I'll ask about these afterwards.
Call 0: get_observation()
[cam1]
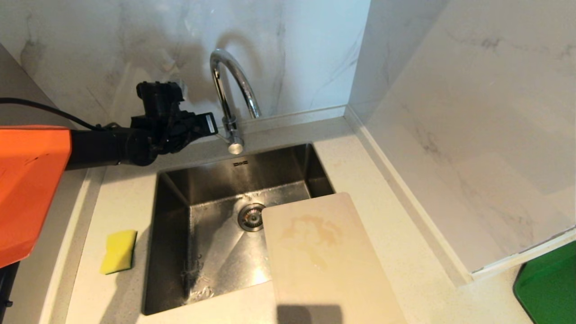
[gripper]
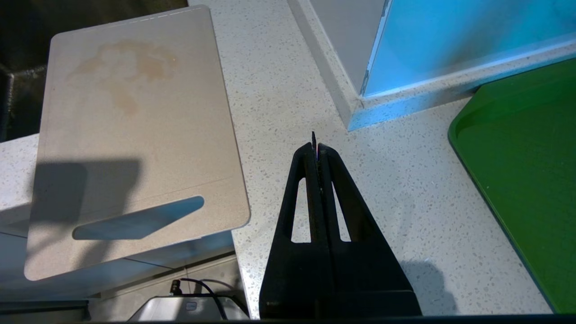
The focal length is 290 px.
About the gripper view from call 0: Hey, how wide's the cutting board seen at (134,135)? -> Just about 25.8 cm.
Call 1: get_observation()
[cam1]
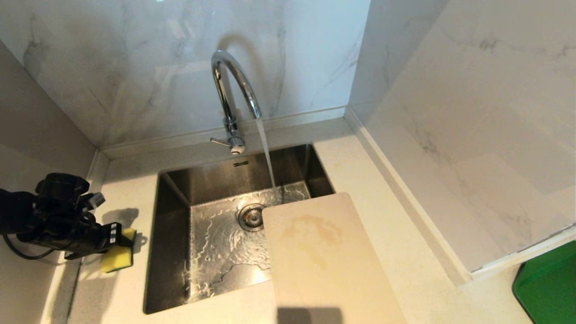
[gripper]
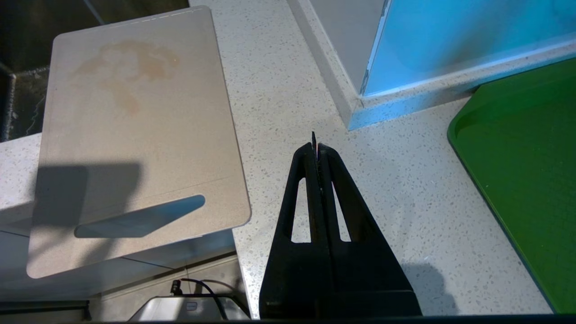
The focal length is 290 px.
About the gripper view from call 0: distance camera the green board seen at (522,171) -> 34.4 cm, roughly.
